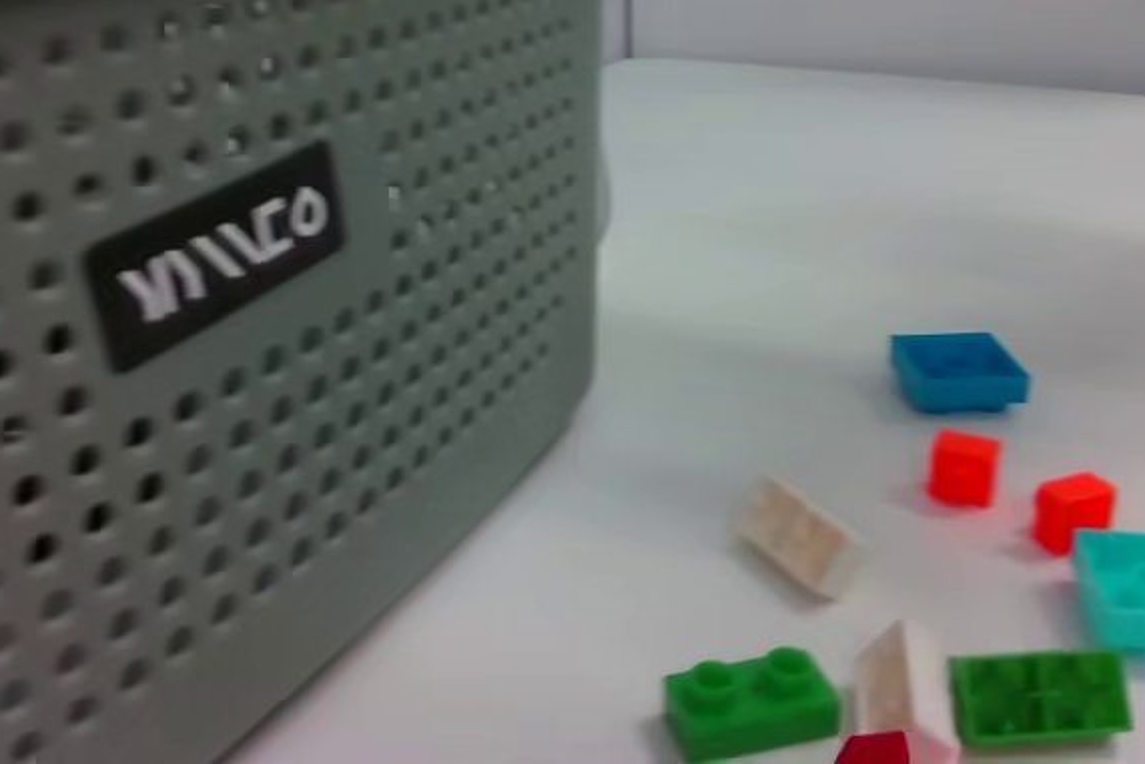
<question>Which way should the wrist camera pan, right or left, to bring the red block at pixel x=1077, y=502 to the middle of the image?
A: right B: left</question>
<answer>A</answer>
<question>With x growing to the right, is centre_x minus the white block at pixel x=801, y=538's x greater than zero?
A: no B: yes</question>
<answer>A</answer>
<question>If the white block at pixel x=801, y=538 is struck on the side facing toward the red block at pixel x=1077, y=502, which way does it get knocked from the camera's view, right or left?
A: right B: left</question>
<answer>B</answer>
